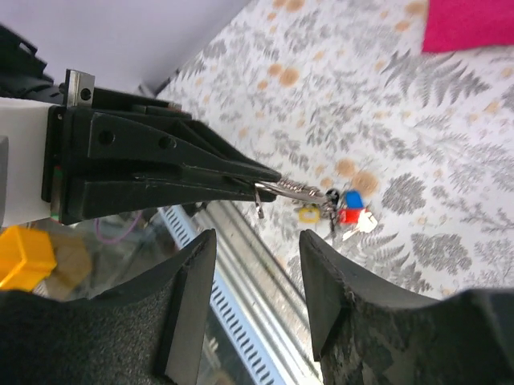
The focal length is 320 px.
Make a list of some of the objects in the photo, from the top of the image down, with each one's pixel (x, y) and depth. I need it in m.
red cloth: [452, 25]; 0.478 m
colorful keychain: [348, 208]; 0.475 m
yellow plastic box: [26, 255]; 0.654 m

